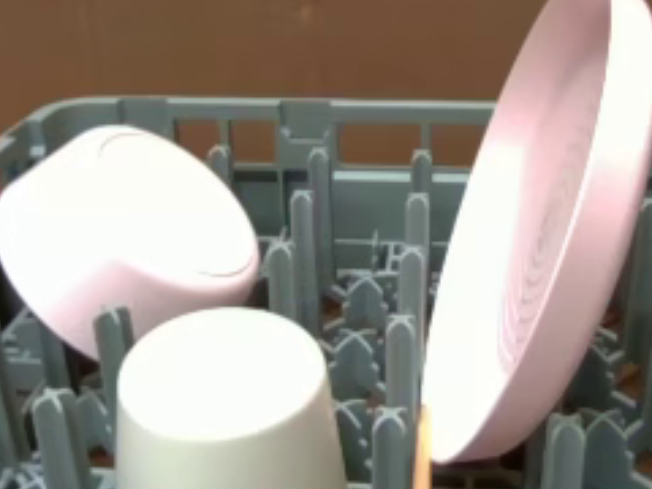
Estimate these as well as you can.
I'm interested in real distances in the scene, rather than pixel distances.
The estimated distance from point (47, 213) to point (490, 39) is 342 millimeters.
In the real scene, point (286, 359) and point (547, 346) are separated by 72 millimeters, point to point.
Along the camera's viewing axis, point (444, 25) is 589 millimeters out.
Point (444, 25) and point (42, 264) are 340 millimeters apart.
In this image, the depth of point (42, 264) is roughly 355 millimeters.
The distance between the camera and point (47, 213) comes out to 361 millimeters.
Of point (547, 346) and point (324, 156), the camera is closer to point (547, 346).
